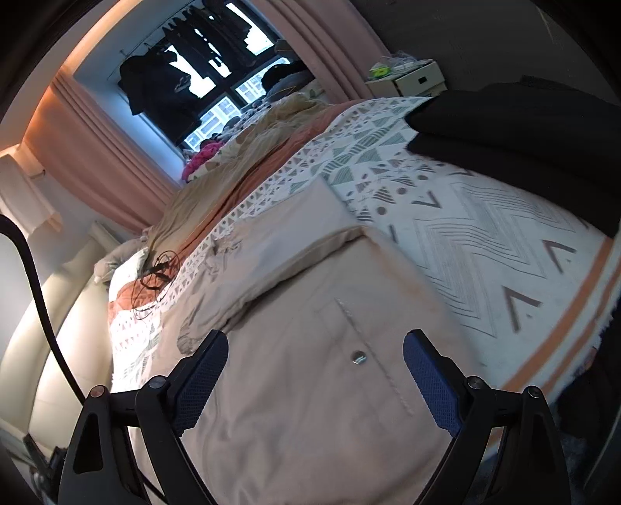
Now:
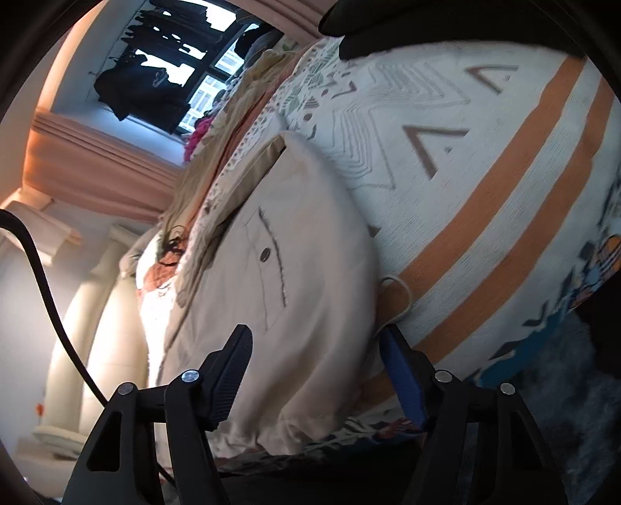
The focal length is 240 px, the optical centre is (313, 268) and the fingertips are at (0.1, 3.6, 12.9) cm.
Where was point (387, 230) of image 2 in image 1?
[489, 367]
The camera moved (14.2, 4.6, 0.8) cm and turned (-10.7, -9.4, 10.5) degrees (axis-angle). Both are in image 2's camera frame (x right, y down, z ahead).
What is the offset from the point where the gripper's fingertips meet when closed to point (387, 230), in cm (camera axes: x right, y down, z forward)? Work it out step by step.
In image 1: (489, 367)
Lens distortion: too large to triangulate
Estimated depth ≈ 12.3 cm
Right of the camera ≈ 4.0 cm
Down from the camera ≈ -2.0 cm
From the fingertips = (right, down, depth) - fingertips = (4.0, -2.0, 12.3) - (0.1, 3.6, 12.9) = (3.9, -5.6, -0.6) cm
Is that point where the fingertips would close? no
